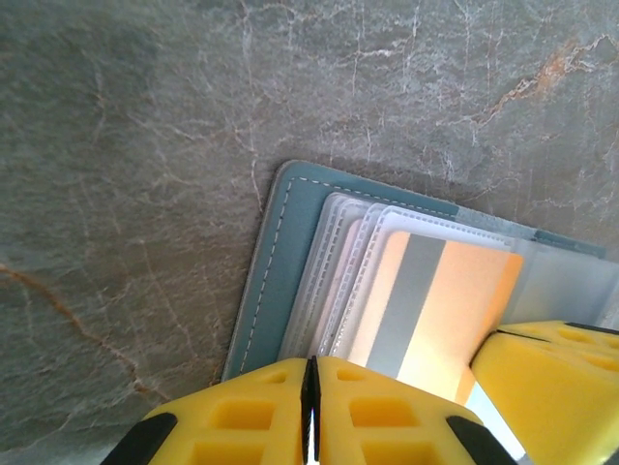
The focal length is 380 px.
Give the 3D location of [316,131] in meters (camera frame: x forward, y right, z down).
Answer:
(0.085, 0.003, -0.023)

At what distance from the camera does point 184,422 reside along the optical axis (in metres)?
0.061

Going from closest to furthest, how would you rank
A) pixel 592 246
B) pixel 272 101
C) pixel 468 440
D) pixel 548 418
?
1. pixel 468 440
2. pixel 272 101
3. pixel 548 418
4. pixel 592 246

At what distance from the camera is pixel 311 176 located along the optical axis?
85 millimetres

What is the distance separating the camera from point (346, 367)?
0.082 meters

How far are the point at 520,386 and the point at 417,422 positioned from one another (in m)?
0.065

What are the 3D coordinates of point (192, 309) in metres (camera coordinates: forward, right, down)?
(0.082, -0.024, 0.016)

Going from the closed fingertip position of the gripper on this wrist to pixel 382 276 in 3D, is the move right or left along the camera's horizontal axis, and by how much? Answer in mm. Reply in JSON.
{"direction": "right", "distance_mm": 18}

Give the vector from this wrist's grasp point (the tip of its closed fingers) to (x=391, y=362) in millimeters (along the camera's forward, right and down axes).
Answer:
(11, 23, 1)

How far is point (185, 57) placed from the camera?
0.218 ft

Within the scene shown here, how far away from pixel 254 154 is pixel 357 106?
2.8 cm

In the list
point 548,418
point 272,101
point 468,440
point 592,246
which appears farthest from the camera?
point 592,246

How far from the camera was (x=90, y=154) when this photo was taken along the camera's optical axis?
6.4 centimetres

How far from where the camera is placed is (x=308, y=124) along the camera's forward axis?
0.083 meters

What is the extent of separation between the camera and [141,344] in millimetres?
79

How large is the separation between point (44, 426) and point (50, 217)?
4.2 cm

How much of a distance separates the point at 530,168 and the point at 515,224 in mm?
20

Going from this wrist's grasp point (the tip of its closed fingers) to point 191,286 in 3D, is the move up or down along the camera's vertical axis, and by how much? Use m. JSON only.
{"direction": "up", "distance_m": 0.024}

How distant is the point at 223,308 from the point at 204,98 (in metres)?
0.045

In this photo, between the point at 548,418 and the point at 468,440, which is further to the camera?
the point at 548,418

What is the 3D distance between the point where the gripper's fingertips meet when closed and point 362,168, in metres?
0.052

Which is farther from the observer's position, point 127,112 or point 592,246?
point 592,246

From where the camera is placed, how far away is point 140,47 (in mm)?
63

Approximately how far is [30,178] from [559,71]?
150 millimetres

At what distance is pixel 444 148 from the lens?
0.351ft

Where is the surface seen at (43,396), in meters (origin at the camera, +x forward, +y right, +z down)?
(0.072, -0.050, 0.031)

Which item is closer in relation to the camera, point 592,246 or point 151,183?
point 151,183
